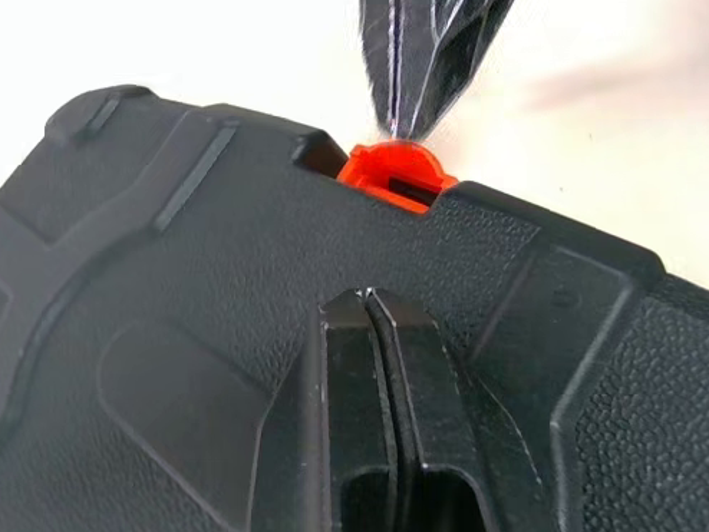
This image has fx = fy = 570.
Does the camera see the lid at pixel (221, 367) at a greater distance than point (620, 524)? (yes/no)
Yes.
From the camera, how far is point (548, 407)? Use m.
About 0.093 meters.
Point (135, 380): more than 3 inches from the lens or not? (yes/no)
Yes.
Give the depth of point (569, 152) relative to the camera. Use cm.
About 18.0 centimeters.
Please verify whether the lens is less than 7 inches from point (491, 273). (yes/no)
Yes.
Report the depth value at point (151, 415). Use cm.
About 11.0 centimeters.
